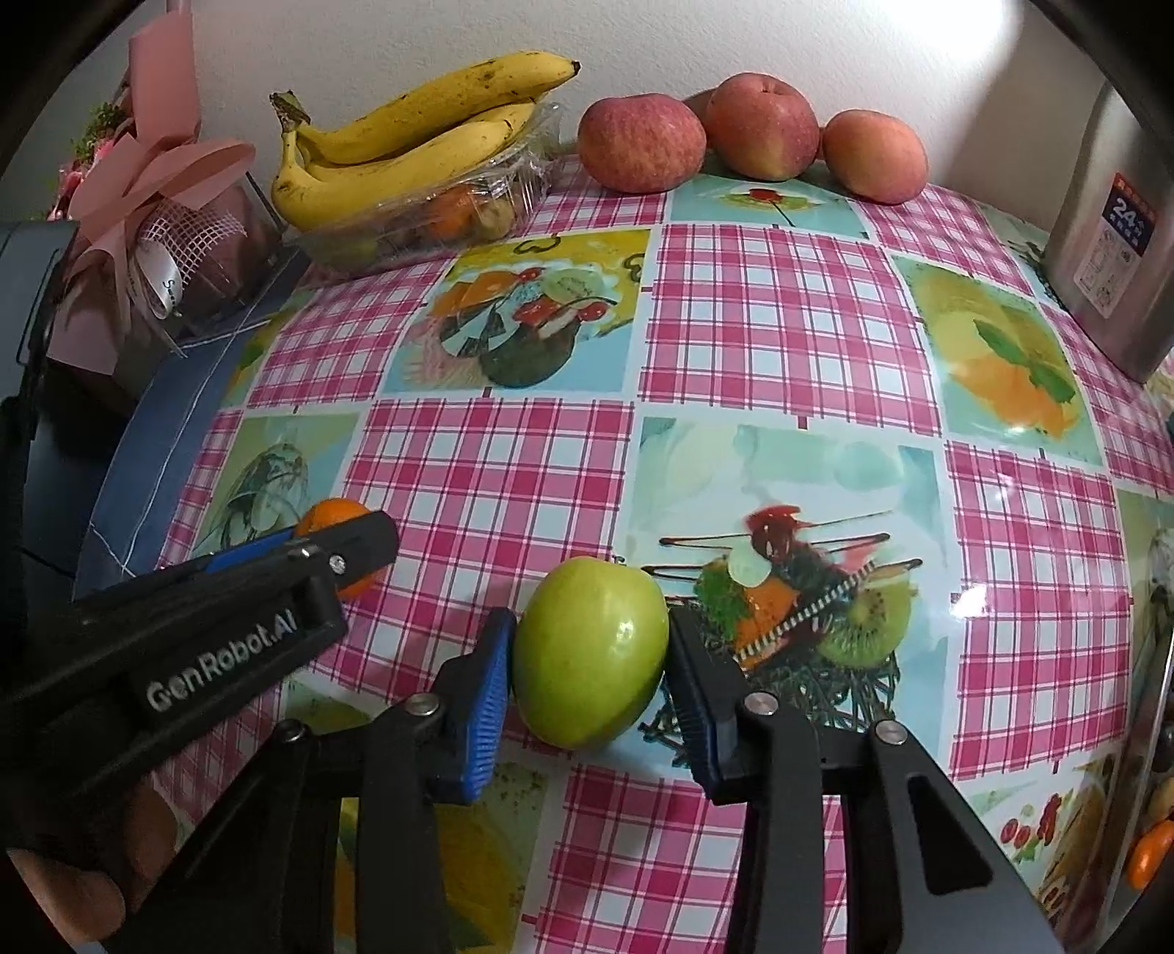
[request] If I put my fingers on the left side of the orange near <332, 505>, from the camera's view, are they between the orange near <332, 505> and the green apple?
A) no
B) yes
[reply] A
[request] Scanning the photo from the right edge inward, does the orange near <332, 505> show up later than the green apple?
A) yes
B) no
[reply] A
